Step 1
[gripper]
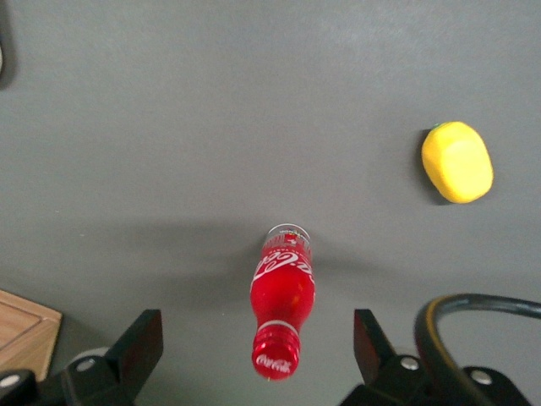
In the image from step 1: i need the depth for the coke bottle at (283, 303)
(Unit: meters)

0.209 meters.

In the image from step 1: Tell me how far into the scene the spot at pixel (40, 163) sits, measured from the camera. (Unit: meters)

0.351 meters.

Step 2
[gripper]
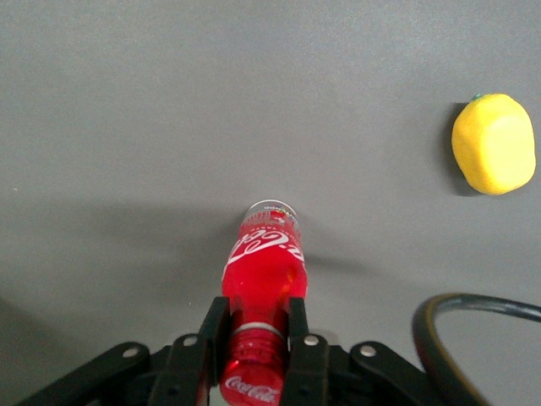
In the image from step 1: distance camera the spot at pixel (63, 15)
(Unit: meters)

0.316 meters.

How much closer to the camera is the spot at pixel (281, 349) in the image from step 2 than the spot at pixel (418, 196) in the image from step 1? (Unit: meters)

0.222 meters.

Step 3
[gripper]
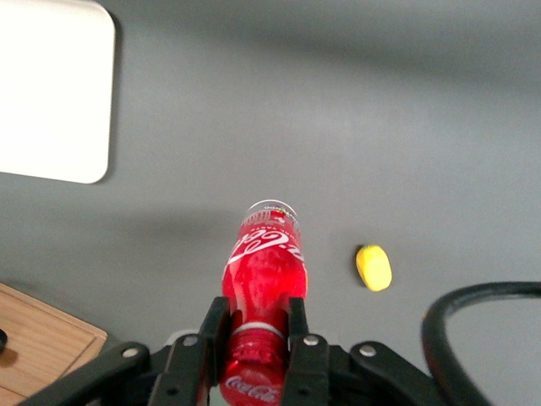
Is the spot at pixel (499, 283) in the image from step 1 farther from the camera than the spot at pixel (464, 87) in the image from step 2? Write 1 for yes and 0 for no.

1

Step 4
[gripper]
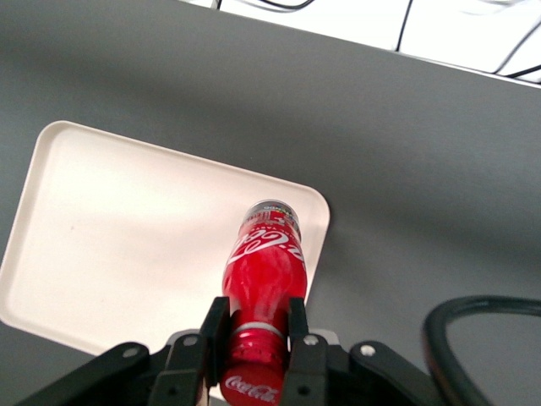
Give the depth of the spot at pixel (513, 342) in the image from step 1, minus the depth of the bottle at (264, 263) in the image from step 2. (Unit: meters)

0.215 meters.

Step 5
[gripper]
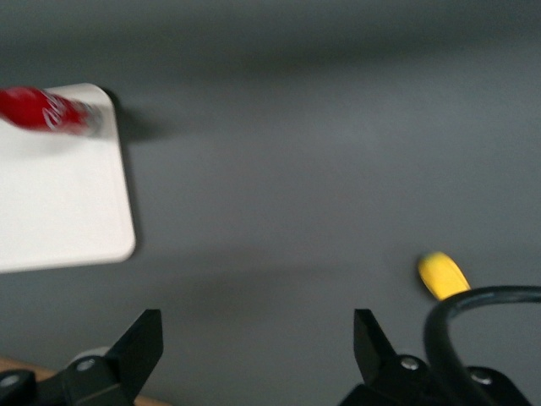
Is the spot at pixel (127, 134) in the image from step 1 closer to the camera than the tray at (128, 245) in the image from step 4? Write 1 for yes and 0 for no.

1

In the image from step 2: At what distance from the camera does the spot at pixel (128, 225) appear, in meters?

0.293 meters.

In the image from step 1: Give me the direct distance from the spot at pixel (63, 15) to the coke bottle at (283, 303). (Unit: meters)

0.344 meters.

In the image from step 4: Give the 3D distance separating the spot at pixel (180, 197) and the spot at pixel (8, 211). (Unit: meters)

0.224 meters.

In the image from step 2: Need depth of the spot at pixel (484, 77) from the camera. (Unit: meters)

0.267 meters.

